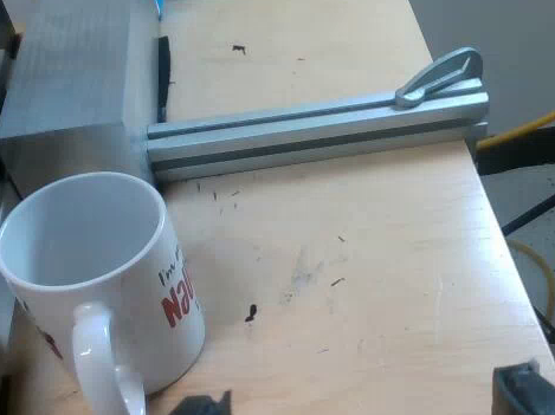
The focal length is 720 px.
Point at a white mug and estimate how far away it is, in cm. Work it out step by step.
Position in the image: (90, 259)
Edge pixels: (49, 184), (174, 380)
Size in pixels = √((174 − 49)² + (380 − 184)²) = 232 px
Real size ≈ 12.1 cm
Depth = focal length × real size ÷ size in pixels = 720 × 12.1 ÷ 232 = 37.6 cm
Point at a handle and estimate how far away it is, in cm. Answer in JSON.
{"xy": [111, 386], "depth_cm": 32.0}
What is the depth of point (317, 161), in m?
0.521
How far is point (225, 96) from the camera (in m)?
0.582
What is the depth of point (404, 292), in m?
0.434
